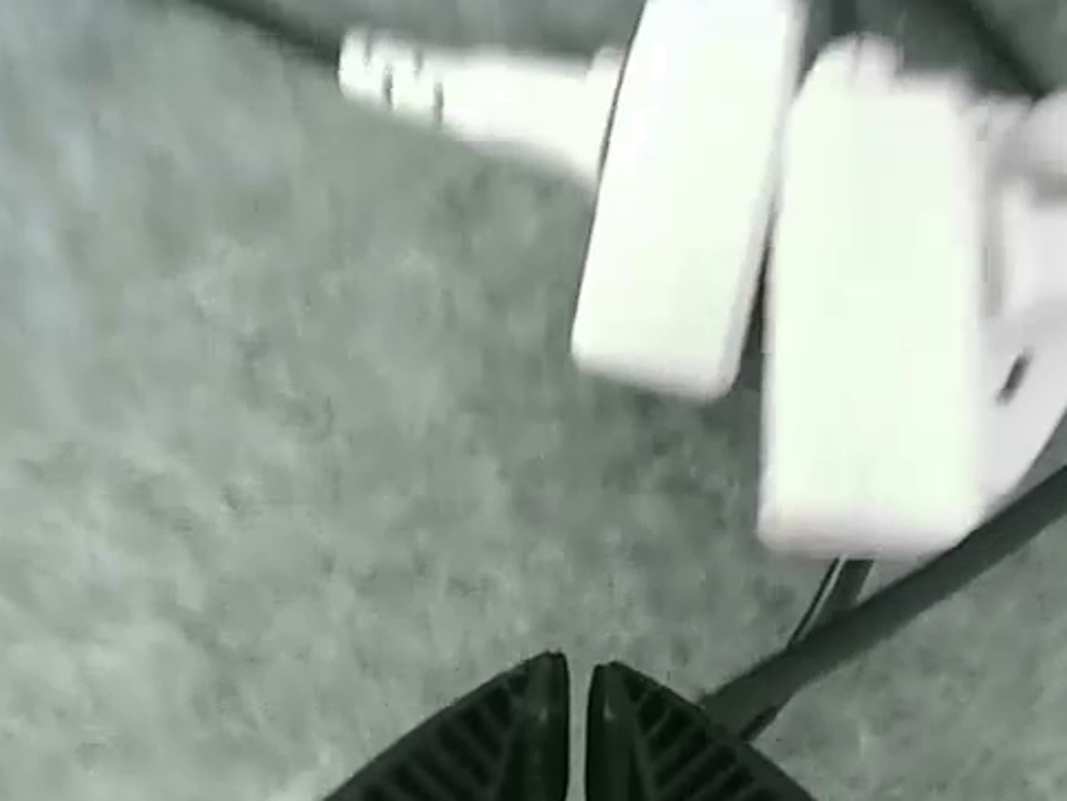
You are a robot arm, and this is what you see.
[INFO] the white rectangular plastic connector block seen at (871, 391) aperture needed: 2.1 cm
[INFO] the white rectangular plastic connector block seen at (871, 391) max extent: 5.1 cm
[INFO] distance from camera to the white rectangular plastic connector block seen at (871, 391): 10.1 cm
